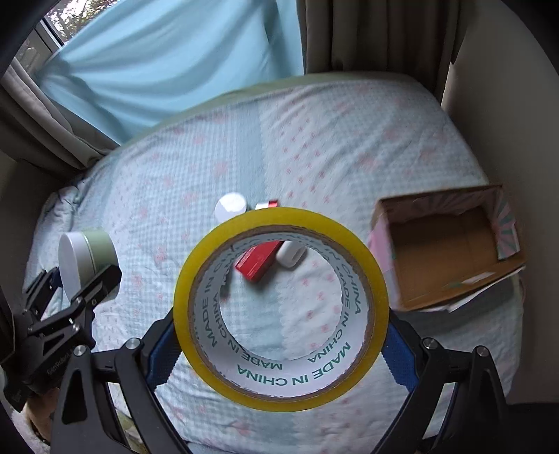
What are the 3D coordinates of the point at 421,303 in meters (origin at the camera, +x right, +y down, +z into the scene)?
(0.199, 0.093, 0.243)

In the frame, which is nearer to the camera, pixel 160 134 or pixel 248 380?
pixel 248 380

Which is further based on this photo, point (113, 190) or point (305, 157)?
point (113, 190)

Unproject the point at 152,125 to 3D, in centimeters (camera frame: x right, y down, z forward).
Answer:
(-66.0, -58.3, 85.4)

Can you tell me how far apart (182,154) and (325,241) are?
1.990 ft

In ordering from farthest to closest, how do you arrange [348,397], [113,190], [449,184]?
[113,190] > [449,184] > [348,397]

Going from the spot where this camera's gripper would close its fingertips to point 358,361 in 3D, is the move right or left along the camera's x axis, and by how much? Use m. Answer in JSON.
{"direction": "right", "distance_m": 0.035}

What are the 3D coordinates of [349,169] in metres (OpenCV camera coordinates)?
(0.150, -0.146, 0.424)

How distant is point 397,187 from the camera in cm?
39.0

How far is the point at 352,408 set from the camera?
276 mm

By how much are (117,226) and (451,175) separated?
36.68 inches

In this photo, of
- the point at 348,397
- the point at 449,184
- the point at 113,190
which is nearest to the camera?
the point at 348,397

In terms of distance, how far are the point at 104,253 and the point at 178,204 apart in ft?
1.266

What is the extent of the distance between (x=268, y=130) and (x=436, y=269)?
50.2 centimetres

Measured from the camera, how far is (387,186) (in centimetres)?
39.5

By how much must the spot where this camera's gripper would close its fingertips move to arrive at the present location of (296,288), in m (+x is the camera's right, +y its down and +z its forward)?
(0.030, 0.056, 0.250)

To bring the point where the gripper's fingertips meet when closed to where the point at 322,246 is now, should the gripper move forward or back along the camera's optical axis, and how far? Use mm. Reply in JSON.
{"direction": "back", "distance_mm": 36}

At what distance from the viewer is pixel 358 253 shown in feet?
0.272

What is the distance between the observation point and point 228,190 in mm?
474

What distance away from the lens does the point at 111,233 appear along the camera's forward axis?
0.528 metres

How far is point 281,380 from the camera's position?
0.297 ft

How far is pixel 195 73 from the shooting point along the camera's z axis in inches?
26.19

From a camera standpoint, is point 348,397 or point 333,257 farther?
point 348,397

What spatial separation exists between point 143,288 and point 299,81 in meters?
0.750

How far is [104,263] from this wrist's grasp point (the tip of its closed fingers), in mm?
147

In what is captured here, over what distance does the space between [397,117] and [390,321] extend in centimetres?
56.6

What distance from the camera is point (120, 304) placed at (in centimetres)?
44.1
